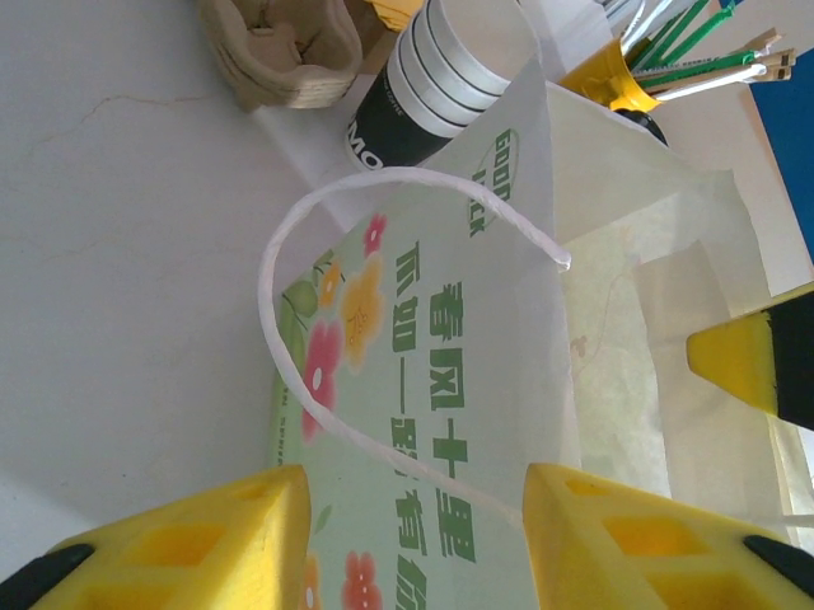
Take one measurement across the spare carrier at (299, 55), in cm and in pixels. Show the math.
Real span ≈ 10.5 cm
Opposite edges: (215, 55), (361, 55)
Span in pixels = 361 − 215 = 146 px
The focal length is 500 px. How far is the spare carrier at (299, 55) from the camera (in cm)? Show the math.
Distance = focal length × real span / span in pixels = 500 × 10.5 / 146 = 36.0 cm
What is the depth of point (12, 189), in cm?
29.2
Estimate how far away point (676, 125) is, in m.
0.757
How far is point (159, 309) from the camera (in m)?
0.320
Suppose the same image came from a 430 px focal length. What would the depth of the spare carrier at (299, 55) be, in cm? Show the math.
Distance = focal length × real span / span in pixels = 430 × 10.5 / 146 = 30.9 cm
